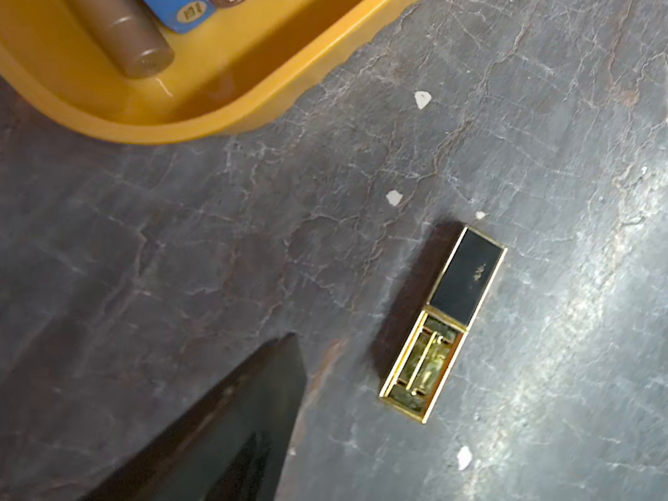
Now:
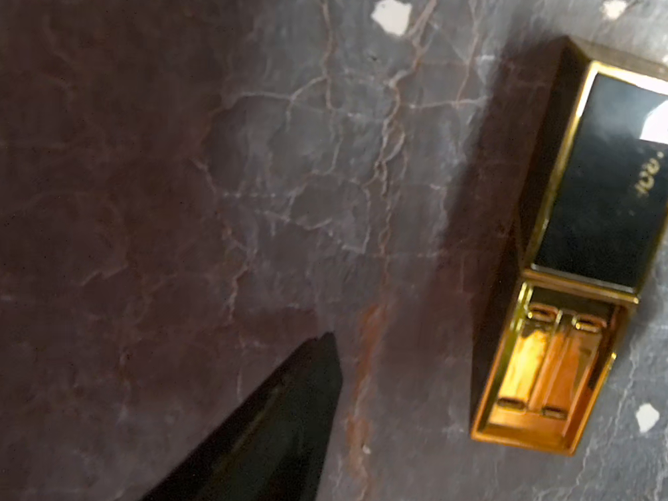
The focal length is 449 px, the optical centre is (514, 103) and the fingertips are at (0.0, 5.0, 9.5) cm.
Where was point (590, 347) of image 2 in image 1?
[443, 354]
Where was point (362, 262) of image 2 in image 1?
[340, 312]
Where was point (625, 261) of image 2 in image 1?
[465, 310]
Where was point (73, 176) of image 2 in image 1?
[224, 234]
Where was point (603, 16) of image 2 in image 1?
[475, 217]
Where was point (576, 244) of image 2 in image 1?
[446, 297]
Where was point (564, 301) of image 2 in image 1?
[437, 326]
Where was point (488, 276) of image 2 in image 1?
[399, 333]
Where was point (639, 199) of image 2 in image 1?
[474, 282]
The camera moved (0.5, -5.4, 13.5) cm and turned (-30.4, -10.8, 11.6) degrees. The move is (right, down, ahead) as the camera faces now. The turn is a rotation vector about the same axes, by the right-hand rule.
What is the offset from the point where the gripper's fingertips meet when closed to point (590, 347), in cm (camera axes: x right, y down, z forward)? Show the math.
Same point in image 1: (443, 354)
Lens distortion: small
Without the rotation = (443, 354) rotated by (30.4, 10.8, -11.6) degrees = (556, 94)
Disparity in y = 94 - 347 = -253 px
Pixels from centre = 94 - 103 = -9 px
Depth = (focal length * move down - pixels from centre * move ahead) / disparity = (449 * (-5.4) - (-9) * 13.5) / (-253) = (-2424.6 - (-121.5)) / (-253) = -2303.1 / (-253) = 9.1 cm
Right of the camera ≈ 1.5 cm
Down from the camera ≈ 4.6 cm
From the fingertips = (right, down, depth) - fingertips = (1.5, 4.6, 9.1) - (0.0, 5.0, 9.5) = (1.5, -0.4, -0.4) cm
Between the fingers? yes
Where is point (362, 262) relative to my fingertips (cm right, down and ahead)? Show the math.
Same point in image 1: (340, 312)
Lens distortion: small
Without the rotation = (340, 312) rotated by (30.4, 10.8, -11.6) degrees = (461, 76)
Disparity in y = 76 - 262 = -186 px
Pixels from centre = 76 - 103 = -27 px
Depth = (focal length * move down - pixels from centre * move ahead) / disparity = (449 * (-5.4) - (-27) * 13.5) / (-186) = (-2424.6 - (-364.5)) / (-186) = -2060.1 / (-186) = 11.1 cm
Right of the camera ≈ -3.8 cm
Down from the camera ≈ 3.7 cm
From the fingertips = (right, down, depth) - fingertips = (-3.8, 3.7, 11.1) - (0.0, 5.0, 9.5) = (-3.8, -1.3, 1.6) cm
Between the fingers? no
